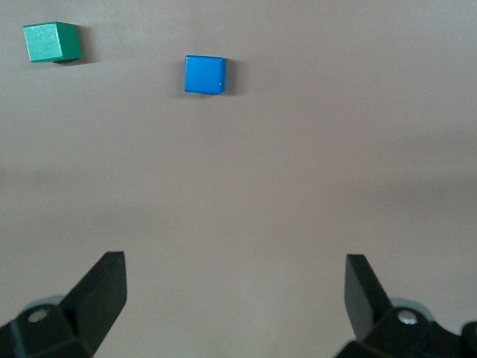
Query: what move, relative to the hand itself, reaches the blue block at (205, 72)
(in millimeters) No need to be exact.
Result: left: 65 millimetres; up: 94 millimetres; forward: 352 millimetres
